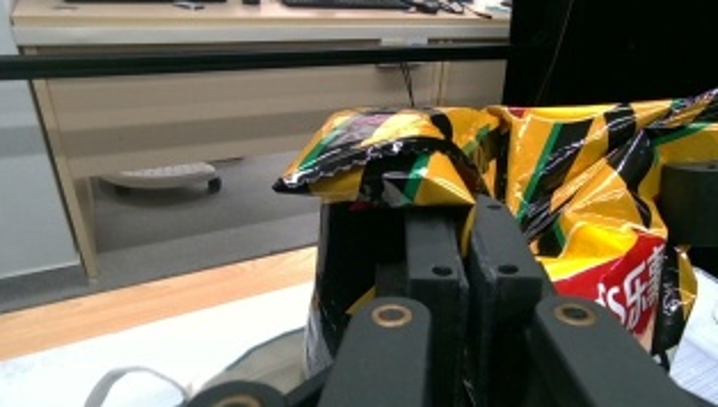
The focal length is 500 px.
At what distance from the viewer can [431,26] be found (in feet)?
5.108

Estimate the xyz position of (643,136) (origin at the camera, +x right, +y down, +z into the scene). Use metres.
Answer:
(0.081, -0.019, 0.135)

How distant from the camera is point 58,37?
1213 millimetres

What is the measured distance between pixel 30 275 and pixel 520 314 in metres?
1.641

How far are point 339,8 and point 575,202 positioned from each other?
1643 mm

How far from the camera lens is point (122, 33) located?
1.255 meters

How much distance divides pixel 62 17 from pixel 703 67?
61.18 inches

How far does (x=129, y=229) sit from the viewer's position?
5.744ft

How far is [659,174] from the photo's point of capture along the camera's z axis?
0.134m

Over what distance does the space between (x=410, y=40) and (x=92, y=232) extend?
46.43 inches

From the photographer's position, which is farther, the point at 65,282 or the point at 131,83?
the point at 65,282

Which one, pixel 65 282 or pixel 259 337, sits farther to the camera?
pixel 65 282

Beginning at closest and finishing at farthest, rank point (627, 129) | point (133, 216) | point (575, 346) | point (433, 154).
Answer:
1. point (575, 346)
2. point (433, 154)
3. point (627, 129)
4. point (133, 216)

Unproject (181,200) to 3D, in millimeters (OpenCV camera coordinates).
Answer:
(-664, -13, 1943)

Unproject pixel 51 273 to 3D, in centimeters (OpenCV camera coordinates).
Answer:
(-85.0, 19.5, 145.1)

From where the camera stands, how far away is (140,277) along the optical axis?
4.976ft

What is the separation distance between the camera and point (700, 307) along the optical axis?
0.520 m

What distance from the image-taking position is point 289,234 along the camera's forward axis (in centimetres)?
175.5

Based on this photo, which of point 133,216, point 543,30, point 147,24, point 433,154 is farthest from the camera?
point 133,216

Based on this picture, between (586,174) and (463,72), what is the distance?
169.6 centimetres

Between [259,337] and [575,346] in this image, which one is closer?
[575,346]

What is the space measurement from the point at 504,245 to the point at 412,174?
0.086 ft

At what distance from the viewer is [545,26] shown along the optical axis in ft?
4.612
